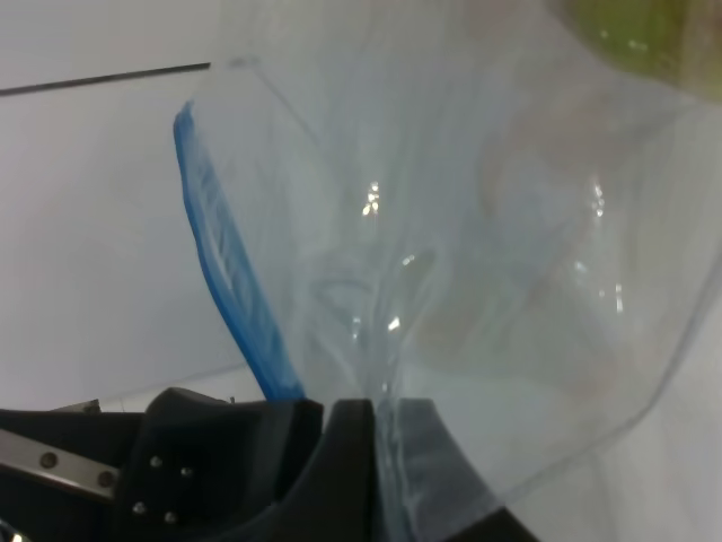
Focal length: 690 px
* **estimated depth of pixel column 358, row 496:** 86 millimeters
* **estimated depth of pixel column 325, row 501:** 84 millimeters
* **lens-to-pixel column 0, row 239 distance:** 547 millimeters
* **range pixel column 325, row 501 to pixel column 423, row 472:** 15 millimeters
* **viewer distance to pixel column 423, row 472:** 92 millimeters
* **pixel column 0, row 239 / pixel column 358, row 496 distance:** 545 millimeters
